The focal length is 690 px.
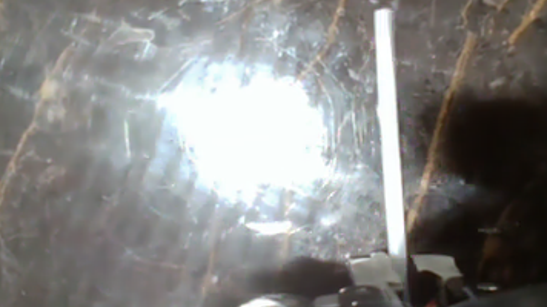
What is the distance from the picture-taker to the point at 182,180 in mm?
221

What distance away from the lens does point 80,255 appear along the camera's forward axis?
0.224 meters

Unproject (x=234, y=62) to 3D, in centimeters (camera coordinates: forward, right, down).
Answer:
(21.8, -1.2, -2.9)

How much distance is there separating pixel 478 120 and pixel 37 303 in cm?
15.0

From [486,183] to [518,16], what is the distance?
0.052m

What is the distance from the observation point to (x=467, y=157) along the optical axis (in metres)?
0.213

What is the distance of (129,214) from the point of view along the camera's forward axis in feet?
0.730

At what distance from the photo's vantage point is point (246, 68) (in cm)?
21.8

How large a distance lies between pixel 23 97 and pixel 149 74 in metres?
0.042

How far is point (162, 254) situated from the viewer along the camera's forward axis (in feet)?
0.727

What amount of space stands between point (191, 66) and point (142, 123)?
0.024m

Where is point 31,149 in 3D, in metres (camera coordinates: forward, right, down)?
(0.225, -0.078, -0.001)

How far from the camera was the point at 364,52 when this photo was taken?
0.215m

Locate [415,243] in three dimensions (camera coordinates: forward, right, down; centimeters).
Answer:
(21.4, 4.4, 2.7)

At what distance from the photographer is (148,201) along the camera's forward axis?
0.728ft

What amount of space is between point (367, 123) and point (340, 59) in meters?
0.022

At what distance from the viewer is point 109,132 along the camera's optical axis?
0.222m

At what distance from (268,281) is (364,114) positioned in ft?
0.198
